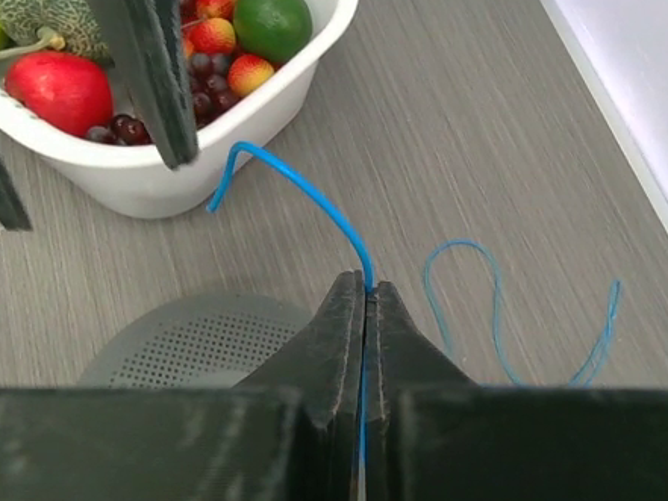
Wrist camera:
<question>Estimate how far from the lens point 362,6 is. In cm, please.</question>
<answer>63.3 centimeters.</answer>
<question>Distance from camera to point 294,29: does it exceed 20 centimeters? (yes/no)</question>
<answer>Yes.</answer>
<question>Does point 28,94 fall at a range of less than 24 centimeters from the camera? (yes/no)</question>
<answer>No.</answer>
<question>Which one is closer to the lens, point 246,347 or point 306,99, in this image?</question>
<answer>Point 246,347.</answer>
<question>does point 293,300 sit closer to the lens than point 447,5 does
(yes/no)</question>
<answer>Yes.</answer>
